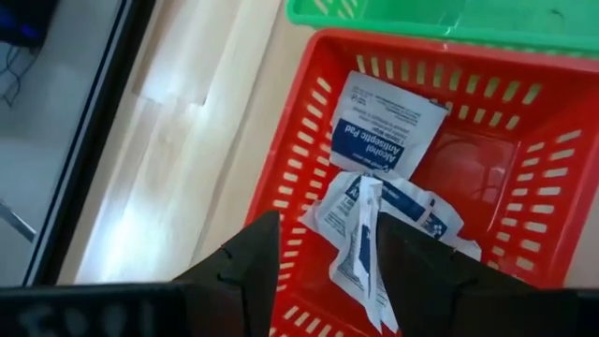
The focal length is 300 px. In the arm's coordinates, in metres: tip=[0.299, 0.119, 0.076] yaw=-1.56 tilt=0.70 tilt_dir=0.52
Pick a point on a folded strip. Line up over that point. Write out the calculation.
Folded strip: pixel (363, 253)
Spot straight below the gripper: (356, 230)
Gap right in the picture: about 0.004 m
Gap up in the picture: about -0.011 m
Picture right, in the arm's axes = (cos(yaw), sin(yaw)) = (cos(-1.56), sin(-1.56)) = (0.011, -1.000)
Picture up, in the arm's axes = (-sin(yaw), cos(yaw)) = (1.000, 0.011)
Move = gap right * picture right + gap up * picture up = 0.004 * (0.011, -1.000) + (-0.011) * (1.000, 0.011) = (-0.011, -0.004) m
New position = tip + move = (0.299, 0.119) + (-0.011, -0.004) = (0.288, 0.115) m
Distance to move = sqrt((-0.011)^2 + (-0.004)^2) = 0.012 m
Already lined up (within 0.02 m)? 0.012 < 0.02, so yes
